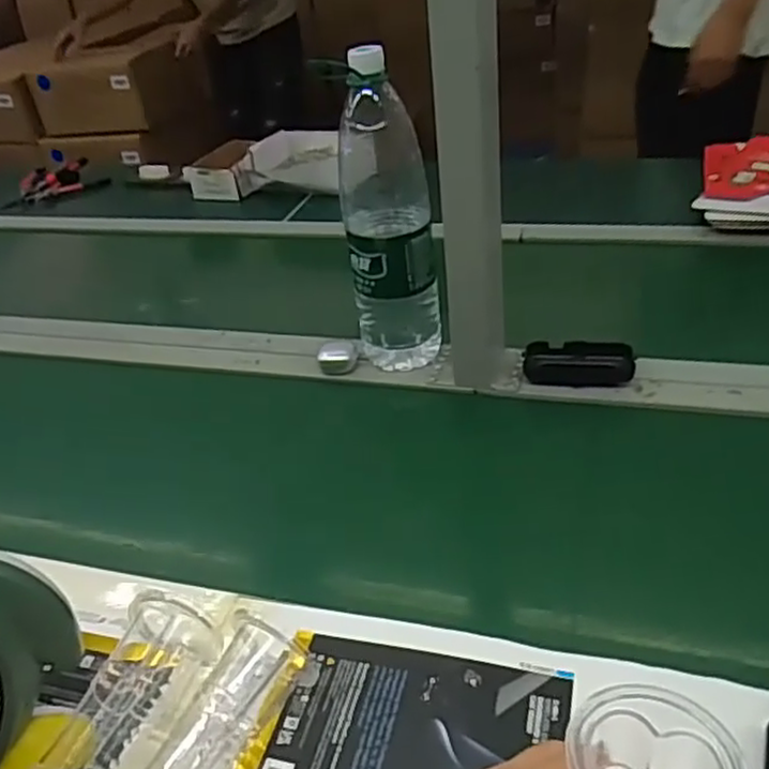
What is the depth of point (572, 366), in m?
0.774
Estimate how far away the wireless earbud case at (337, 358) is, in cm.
84.3
